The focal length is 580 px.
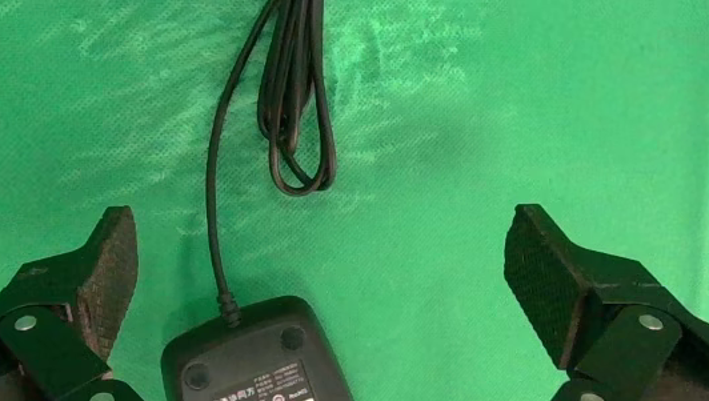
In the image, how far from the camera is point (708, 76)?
0.239m

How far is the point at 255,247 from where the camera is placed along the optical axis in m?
0.187

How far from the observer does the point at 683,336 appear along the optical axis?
10.8 centimetres

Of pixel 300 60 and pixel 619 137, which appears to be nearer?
pixel 300 60

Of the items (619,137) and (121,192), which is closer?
(121,192)

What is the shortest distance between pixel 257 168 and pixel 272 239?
2.4 cm

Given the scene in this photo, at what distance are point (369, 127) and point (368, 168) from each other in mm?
14

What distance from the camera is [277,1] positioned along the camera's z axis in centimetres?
17.5

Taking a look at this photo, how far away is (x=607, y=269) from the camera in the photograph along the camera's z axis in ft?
0.403

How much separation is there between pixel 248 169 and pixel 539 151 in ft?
0.348

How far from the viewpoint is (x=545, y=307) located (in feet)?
0.433

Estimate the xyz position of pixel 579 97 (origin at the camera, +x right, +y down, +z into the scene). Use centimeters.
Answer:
(8.0, -3.7, 22.0)

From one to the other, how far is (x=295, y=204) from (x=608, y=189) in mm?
122

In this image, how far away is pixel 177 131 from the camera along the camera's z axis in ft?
0.567

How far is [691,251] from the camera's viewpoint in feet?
0.821

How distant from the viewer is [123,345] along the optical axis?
17.7cm

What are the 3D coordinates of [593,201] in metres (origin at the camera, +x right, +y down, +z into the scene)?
(0.089, 0.000, 0.230)

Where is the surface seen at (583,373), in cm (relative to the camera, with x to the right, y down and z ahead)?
(3.3, 2.6, 9.0)

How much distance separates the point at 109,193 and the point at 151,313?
0.133ft

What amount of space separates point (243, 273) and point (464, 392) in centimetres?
9.8
